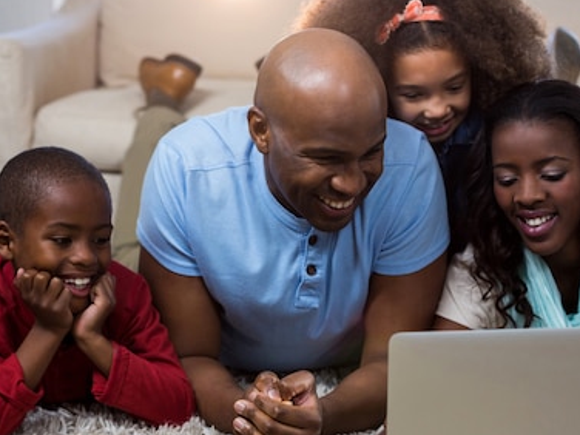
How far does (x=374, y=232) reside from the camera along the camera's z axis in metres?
1.73

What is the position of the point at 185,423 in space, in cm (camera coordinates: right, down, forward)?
(-15, 30, 174)

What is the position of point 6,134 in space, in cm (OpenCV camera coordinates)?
(-71, -21, 302)

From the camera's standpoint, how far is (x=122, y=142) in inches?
115

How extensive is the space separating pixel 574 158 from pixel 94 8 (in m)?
2.24

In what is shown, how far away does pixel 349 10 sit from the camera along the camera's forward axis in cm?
206

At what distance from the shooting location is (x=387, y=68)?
1.97 metres

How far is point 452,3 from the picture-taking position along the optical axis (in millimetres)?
2054

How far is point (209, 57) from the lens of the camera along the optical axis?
3.55 meters

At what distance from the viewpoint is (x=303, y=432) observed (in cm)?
154

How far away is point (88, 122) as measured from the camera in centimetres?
299

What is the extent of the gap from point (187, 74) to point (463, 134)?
1.20 metres

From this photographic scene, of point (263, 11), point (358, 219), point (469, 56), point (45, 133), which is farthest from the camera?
point (263, 11)

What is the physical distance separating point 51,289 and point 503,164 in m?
0.68

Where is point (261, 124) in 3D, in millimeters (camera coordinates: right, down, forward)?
(-38, -123, 1574)

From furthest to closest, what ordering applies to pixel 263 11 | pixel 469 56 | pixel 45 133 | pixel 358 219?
pixel 263 11
pixel 45 133
pixel 469 56
pixel 358 219

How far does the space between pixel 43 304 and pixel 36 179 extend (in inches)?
7.2

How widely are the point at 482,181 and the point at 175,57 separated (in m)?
1.41

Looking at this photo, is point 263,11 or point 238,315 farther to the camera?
point 263,11

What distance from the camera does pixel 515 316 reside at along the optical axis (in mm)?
1866

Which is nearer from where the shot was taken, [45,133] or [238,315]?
[238,315]

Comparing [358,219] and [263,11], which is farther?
[263,11]

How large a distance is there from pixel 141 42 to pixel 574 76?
4.74 ft
